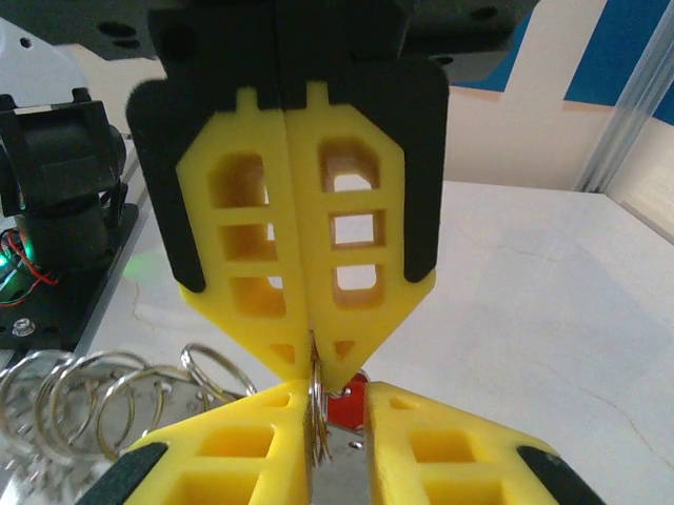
If someone at the camera is told to take the leftmost of the two, which do they pick, the small silver key seen at <318, 421> or the green light seen at <27, 250>?
=> the green light
In a depth image where larger numbers mean farther from the camera, which would have the smaller value, the small silver key seen at <318, 421> or the green light seen at <27, 250>?
=> the small silver key
Would pushing the small silver key seen at <318, 421> to the right, as seen from the camera, move it toward the green light seen at <27, 250>?
=> no
